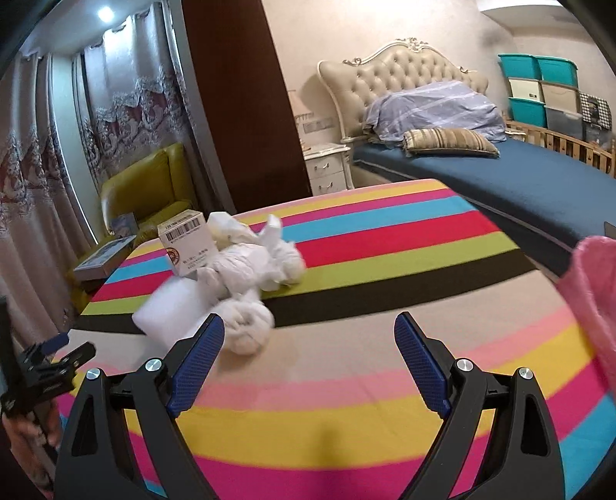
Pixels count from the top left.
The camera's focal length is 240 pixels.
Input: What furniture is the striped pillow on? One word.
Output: Bed
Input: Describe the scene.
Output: A gripper reaches over a surface covered in colorful stripes, where a small box sits with crumpled white items. Behind it is a bedroom with a tufted headboard, a nightstand, patterned curtains and a green-yellow armchair. Stacked storage bins stand in the far right corner.
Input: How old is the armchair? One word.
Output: Unknown
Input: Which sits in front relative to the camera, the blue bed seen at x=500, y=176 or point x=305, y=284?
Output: Going with point x=305, y=284.
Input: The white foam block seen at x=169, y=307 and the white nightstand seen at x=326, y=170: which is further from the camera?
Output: The white nightstand, I'd say.
